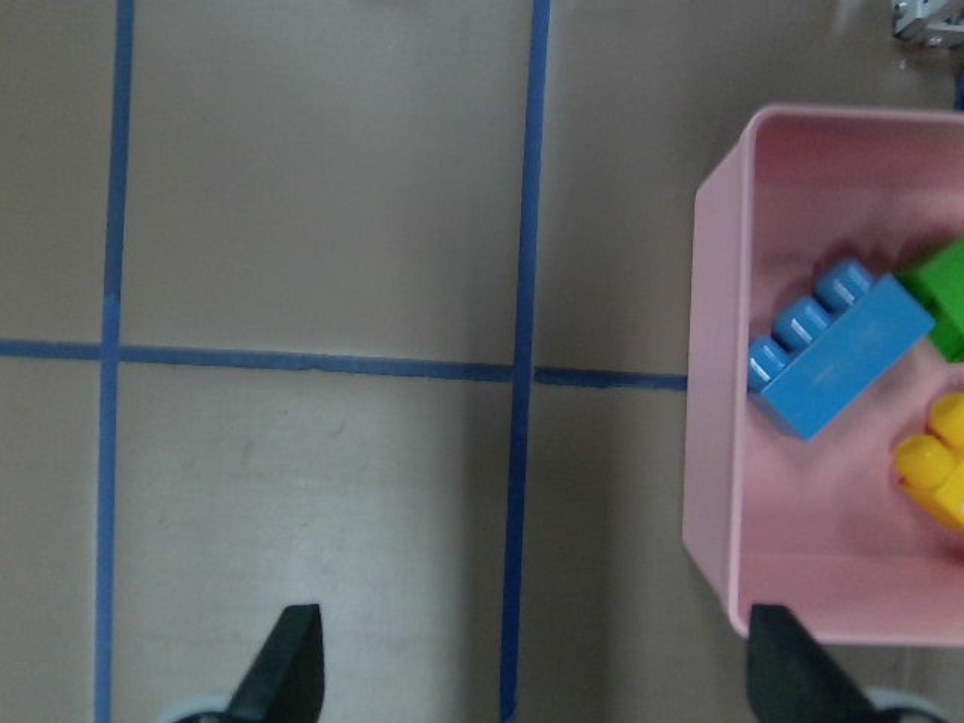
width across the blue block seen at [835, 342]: 5.8 cm
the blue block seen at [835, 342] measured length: 9.7 cm
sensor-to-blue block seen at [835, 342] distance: 37.4 cm
